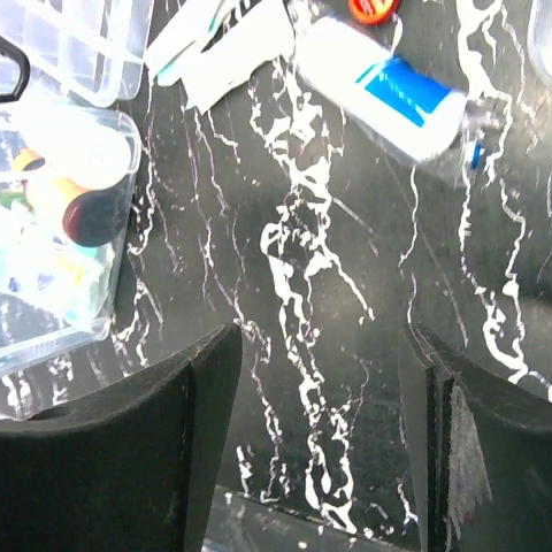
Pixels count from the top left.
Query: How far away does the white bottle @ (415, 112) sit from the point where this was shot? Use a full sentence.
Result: The white bottle @ (415, 112) appears at a camera distance of 193 millimeters.
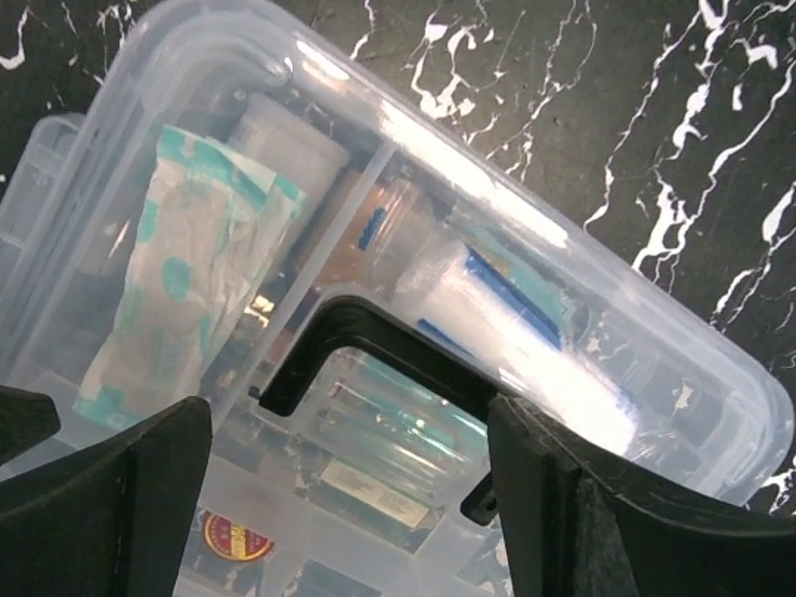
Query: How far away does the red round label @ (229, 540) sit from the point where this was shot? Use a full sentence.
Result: The red round label @ (229, 540) appears at a camera distance of 180 millimeters.
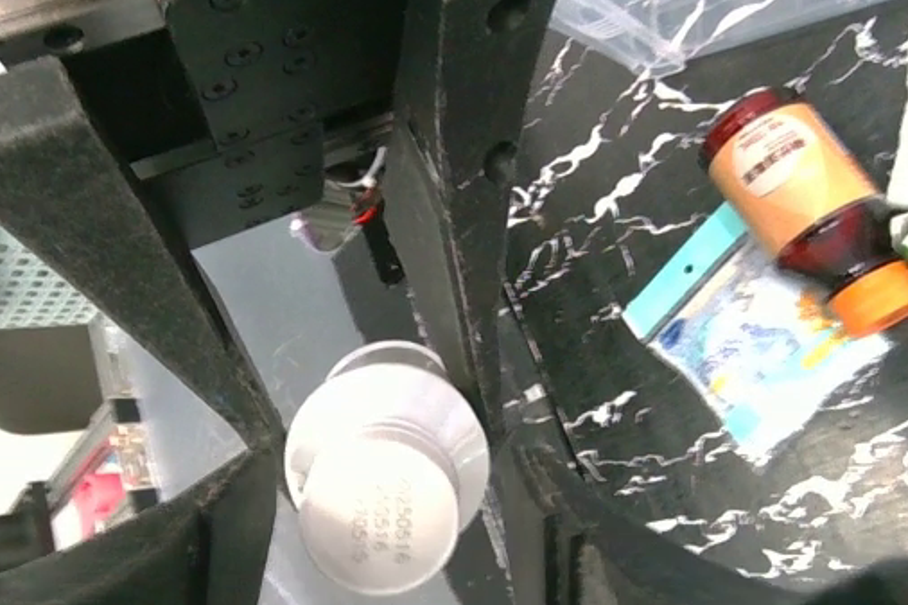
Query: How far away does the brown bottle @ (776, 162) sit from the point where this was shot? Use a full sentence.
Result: The brown bottle @ (776, 162) appears at a camera distance of 264 millimeters.
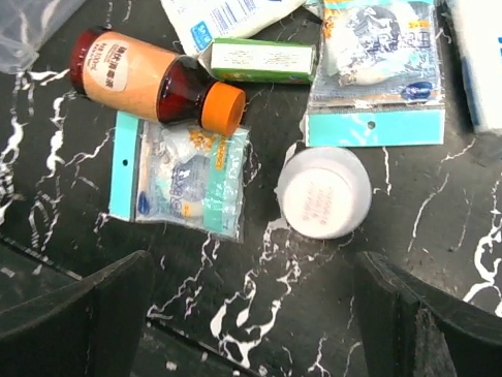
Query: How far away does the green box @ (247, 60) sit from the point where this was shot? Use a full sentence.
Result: The green box @ (247, 60) appears at a camera distance of 223 millimeters.
